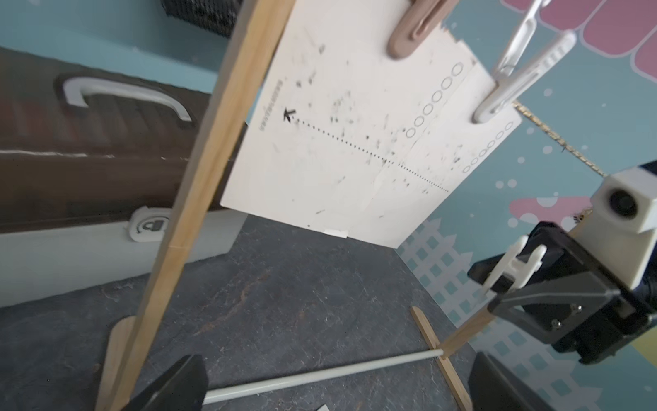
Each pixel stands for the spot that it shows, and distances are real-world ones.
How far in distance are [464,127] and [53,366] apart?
47.0 cm

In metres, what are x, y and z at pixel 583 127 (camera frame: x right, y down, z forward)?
(0.544, -0.155, 0.582)

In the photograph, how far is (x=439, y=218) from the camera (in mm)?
802

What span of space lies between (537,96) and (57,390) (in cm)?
94.4

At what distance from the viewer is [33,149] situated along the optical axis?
0.24 meters

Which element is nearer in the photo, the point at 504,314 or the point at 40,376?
the point at 504,314

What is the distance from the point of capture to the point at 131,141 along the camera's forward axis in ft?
1.00

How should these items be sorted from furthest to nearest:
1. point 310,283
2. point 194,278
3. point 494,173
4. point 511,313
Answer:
point 494,173, point 310,283, point 194,278, point 511,313

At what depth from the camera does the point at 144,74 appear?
504 mm

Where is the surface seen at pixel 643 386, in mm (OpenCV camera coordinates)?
(633, 341, 530)

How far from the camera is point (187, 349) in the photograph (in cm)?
38.6

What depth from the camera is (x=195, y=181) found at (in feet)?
0.44

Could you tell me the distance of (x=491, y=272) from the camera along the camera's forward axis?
0.742 feet

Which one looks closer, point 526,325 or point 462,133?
point 462,133

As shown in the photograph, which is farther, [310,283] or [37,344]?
[310,283]

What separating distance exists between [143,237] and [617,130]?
2.790ft

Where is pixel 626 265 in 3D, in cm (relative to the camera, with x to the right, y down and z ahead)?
(22.8, 4.3, 20.4)

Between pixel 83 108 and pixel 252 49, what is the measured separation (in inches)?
11.96

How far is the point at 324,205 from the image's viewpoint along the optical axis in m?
0.20

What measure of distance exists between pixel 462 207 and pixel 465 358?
1.182 feet

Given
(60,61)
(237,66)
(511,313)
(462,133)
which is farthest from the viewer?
(60,61)

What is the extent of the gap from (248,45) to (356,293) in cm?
59.1

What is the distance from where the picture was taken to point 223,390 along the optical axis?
35.6cm
